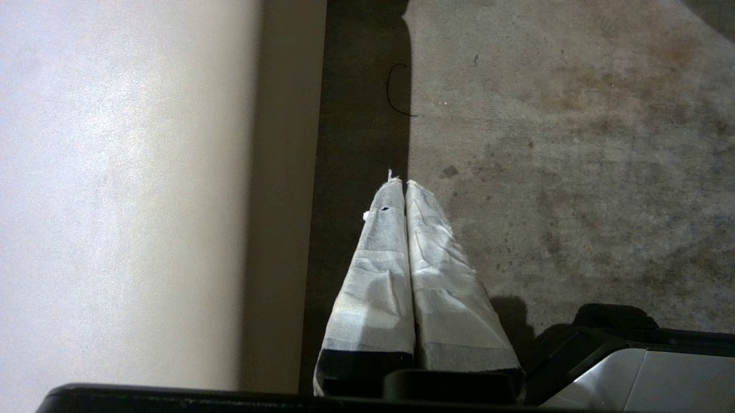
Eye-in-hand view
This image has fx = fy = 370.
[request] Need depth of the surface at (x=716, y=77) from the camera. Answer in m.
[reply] About 0.61 metres.
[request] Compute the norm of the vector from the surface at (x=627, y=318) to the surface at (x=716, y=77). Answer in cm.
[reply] Best guess: 43 centimetres.
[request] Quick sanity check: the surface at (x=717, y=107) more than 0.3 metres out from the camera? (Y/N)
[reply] Y
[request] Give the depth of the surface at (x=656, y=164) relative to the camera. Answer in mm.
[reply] It's 606 millimetres away.
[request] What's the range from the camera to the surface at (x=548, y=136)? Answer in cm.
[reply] I'd say 62 centimetres.
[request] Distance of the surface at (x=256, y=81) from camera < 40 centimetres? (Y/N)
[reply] Y
